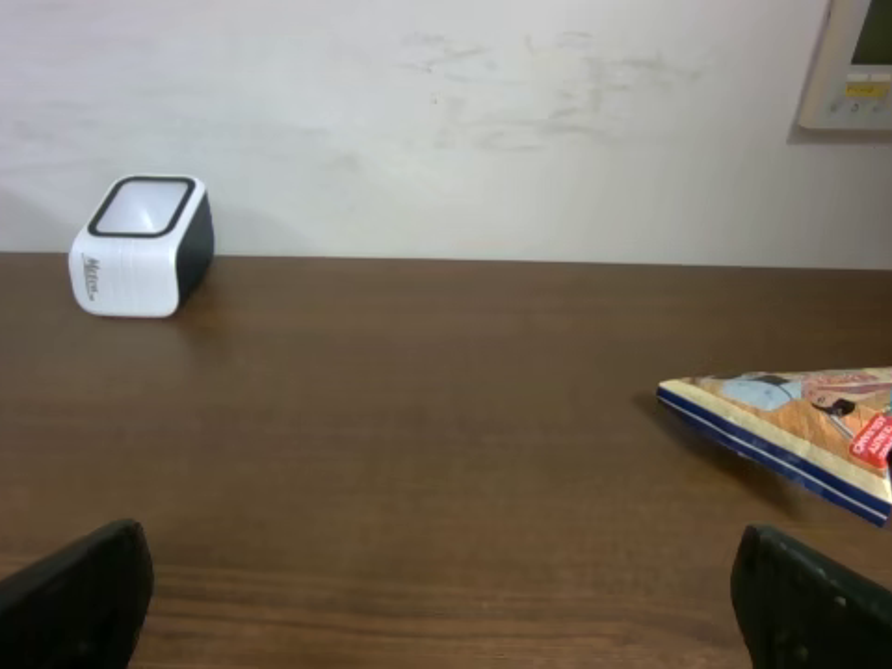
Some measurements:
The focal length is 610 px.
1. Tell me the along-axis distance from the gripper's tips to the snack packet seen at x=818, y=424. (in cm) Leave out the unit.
18.8
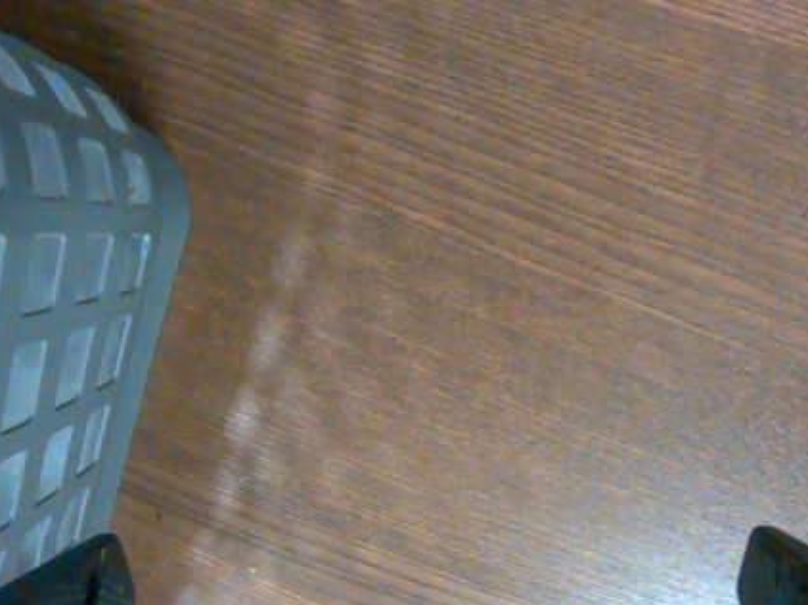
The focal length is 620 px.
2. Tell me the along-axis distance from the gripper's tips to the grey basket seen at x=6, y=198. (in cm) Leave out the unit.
8.2
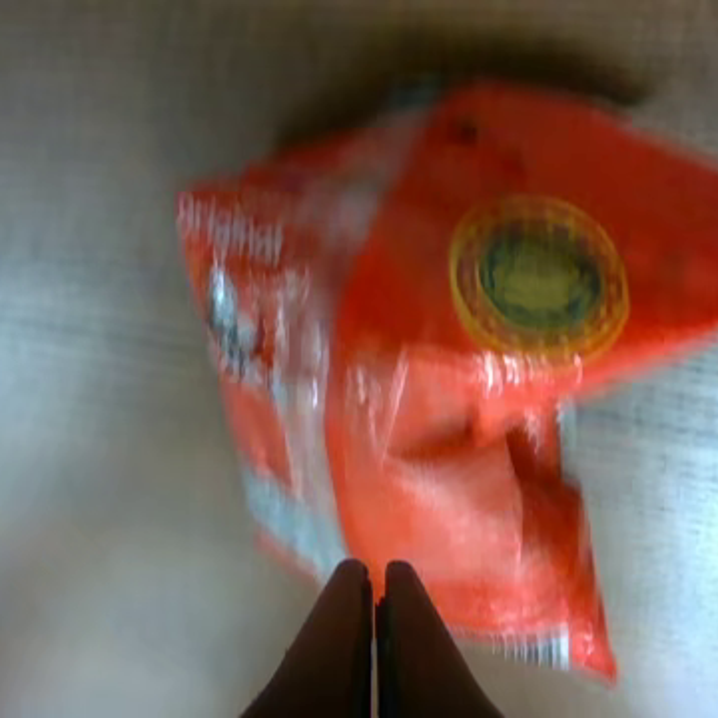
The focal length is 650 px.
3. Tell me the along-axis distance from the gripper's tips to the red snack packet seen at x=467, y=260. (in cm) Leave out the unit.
2.9
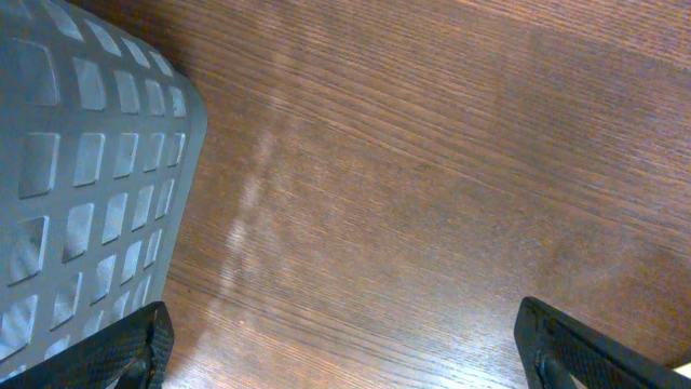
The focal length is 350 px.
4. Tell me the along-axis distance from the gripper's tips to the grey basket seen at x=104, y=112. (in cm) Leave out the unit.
8.3
